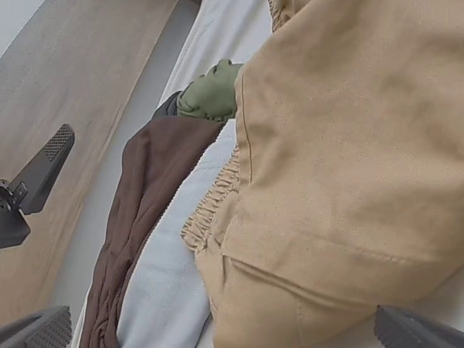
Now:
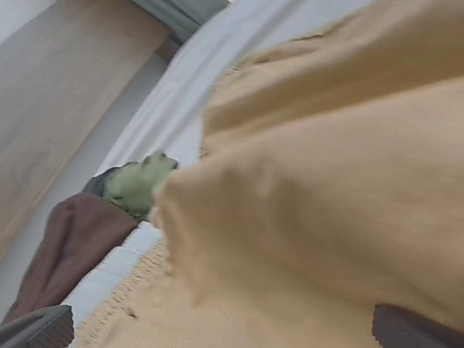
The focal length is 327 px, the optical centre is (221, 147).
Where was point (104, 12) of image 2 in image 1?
out of view
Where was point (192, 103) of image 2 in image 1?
[244, 14]
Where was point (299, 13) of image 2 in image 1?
out of view
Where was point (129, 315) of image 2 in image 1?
[246, 192]
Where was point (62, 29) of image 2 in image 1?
out of view
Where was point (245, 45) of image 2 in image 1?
out of view
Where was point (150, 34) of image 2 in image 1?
out of view
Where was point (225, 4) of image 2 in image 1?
out of view
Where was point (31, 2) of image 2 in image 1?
out of view
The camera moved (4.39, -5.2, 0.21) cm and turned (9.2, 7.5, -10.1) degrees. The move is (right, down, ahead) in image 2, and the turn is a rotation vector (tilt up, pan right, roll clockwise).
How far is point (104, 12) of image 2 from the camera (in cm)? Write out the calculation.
In image 1: out of view, so can't triangulate
Depth ≈ 111.9 cm
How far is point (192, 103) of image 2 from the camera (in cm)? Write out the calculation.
In image 1: (244, 14)
Lens distortion: too large to triangulate
Depth ≈ 51.1 cm
